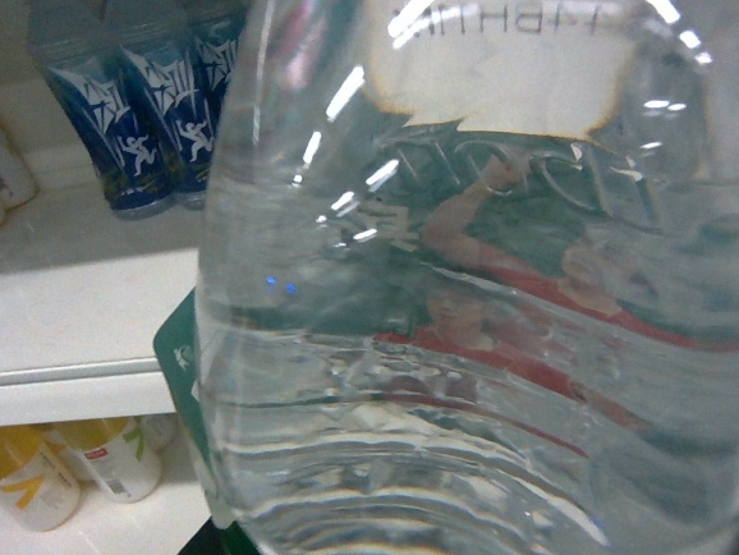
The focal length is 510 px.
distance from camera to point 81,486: 0.597 m.
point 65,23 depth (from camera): 0.443 m.
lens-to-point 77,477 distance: 0.590 m.
